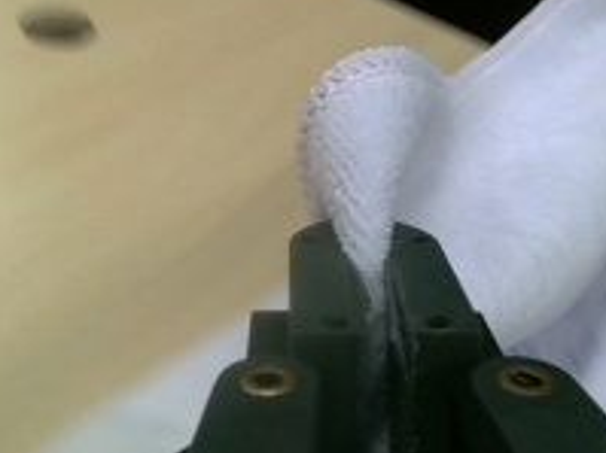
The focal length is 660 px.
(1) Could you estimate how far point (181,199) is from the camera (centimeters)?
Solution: 35.5 centimeters, roughly.
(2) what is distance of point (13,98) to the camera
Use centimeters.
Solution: I'd estimate 39.3 centimeters.
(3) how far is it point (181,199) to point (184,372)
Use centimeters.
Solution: About 11.0 centimeters.
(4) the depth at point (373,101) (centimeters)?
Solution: Maybe 13.3 centimeters.
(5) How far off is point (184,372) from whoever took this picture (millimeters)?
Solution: Roughly 279 millimeters.
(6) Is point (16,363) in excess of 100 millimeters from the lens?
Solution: Yes.
